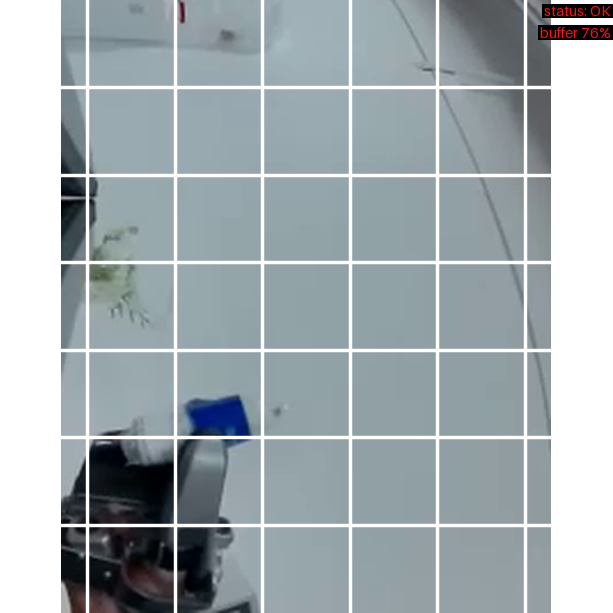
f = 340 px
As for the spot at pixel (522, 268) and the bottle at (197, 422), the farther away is the spot at pixel (522, 268).
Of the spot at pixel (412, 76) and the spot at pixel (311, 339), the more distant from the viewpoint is the spot at pixel (412, 76).
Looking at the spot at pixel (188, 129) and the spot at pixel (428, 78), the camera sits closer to the spot at pixel (188, 129).
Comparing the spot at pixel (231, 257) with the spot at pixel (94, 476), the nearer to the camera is the spot at pixel (94, 476).
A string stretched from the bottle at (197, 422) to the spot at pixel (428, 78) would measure 179 centimetres.
